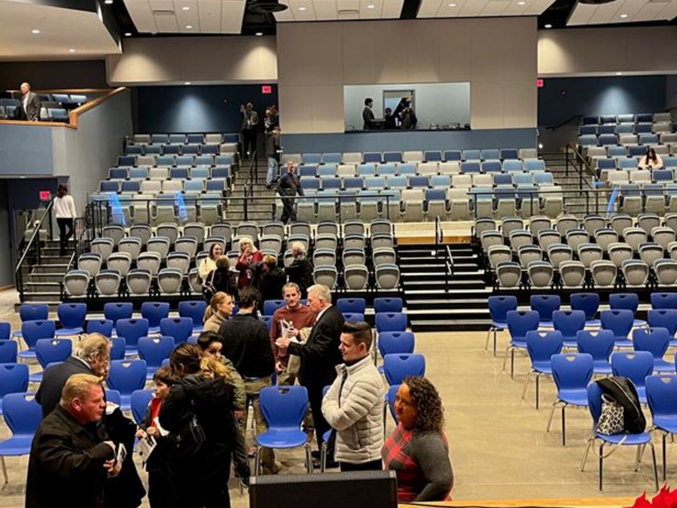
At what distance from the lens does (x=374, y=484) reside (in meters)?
2.94

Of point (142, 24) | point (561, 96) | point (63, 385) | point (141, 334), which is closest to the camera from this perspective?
point (63, 385)

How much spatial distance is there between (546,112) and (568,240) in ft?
42.7

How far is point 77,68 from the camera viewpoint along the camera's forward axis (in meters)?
24.6

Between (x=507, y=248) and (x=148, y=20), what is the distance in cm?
1112

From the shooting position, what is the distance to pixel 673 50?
23.7 metres

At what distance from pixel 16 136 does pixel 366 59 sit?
363 inches

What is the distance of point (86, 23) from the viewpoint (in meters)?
19.1

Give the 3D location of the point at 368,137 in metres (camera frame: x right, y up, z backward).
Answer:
(0.81, 3.13, -23.01)

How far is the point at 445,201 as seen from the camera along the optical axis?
58.1ft

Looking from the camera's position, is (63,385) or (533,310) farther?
(533,310)

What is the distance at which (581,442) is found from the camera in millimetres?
7507

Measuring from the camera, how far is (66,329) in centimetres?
1133

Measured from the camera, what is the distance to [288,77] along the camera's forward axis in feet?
74.3

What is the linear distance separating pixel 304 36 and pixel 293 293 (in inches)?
652

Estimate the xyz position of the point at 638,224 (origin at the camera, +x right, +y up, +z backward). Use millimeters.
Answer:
(5686, 562, -16169)

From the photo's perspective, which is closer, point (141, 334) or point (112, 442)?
point (112, 442)

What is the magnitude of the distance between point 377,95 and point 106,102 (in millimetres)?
8533

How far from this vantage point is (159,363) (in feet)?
28.6

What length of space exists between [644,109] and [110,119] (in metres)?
16.3

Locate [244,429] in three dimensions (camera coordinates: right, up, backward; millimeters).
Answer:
(-672, -1249, -6065)

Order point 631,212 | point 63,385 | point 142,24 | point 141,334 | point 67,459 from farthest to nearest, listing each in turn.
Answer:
1. point 142,24
2. point 631,212
3. point 141,334
4. point 63,385
5. point 67,459

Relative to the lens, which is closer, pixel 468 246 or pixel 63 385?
pixel 63 385
